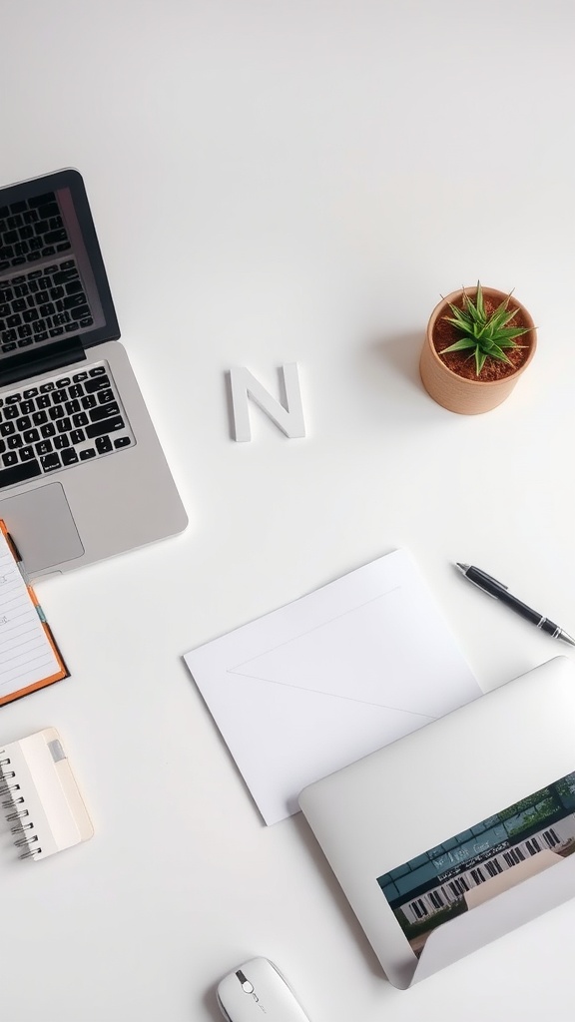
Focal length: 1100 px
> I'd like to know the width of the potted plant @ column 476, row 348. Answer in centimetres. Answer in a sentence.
To fit around the potted plant @ column 476, row 348, the fingers should spread 9 centimetres.
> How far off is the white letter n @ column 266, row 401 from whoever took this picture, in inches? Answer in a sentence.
Looking through the camera, the white letter n @ column 266, row 401 is about 30 inches away.
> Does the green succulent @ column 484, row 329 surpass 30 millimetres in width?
yes
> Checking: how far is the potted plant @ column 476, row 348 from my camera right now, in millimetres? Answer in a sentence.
Along the camera's viewing axis, the potted plant @ column 476, row 348 is 721 millimetres out.
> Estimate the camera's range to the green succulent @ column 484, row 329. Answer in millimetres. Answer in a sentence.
The green succulent @ column 484, row 329 has a depth from the camera of 714 millimetres.
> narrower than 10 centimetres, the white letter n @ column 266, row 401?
yes
